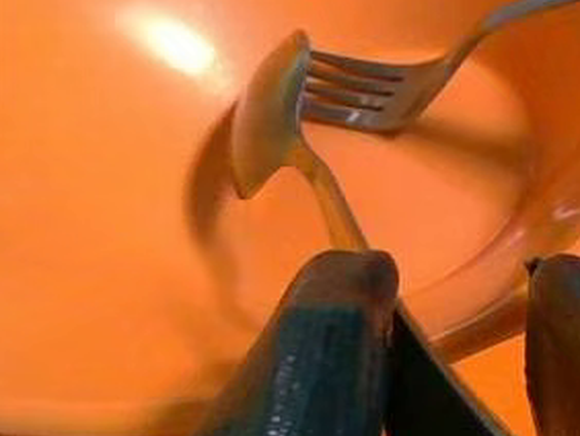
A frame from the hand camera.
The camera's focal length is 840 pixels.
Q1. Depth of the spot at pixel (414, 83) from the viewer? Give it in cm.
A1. 22.4 centimeters

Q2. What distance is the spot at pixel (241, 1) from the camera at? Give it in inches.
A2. 8.9 inches

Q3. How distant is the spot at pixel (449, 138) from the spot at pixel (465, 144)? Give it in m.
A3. 0.005 meters

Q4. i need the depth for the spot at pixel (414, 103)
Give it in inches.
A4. 8.9 inches

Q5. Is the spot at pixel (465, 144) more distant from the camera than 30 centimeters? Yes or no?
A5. no

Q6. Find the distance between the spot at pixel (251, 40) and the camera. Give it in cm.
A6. 22.6 centimeters

